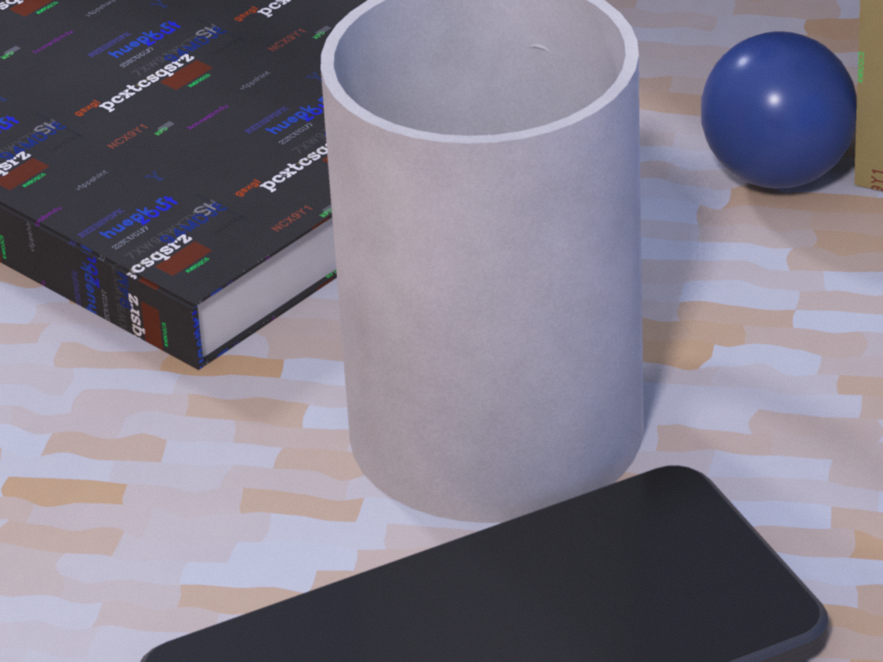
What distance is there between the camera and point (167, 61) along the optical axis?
99.8 centimetres

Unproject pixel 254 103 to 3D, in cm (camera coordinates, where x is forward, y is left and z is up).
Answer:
(97.9, 5.2, 6.3)

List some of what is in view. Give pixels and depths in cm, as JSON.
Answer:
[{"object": "mug", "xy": [487, 248], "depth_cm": 81.3}]

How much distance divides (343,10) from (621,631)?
0.873 ft

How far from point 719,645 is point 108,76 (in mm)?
280

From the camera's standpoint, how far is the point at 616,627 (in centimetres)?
81.7

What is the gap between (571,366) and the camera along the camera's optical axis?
0.840m

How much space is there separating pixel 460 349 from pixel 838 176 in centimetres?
18.4

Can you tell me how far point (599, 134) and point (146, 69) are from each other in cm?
22.4

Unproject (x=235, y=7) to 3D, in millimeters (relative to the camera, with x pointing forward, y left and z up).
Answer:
(1020, 59, 93)

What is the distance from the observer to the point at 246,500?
873mm

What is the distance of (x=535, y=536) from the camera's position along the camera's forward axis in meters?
0.845

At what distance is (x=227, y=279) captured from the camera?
913mm

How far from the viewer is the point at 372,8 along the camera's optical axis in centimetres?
84.4

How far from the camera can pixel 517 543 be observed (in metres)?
0.843

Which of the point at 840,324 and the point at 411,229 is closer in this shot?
the point at 411,229

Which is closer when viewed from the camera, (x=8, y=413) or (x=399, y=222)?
(x=399, y=222)
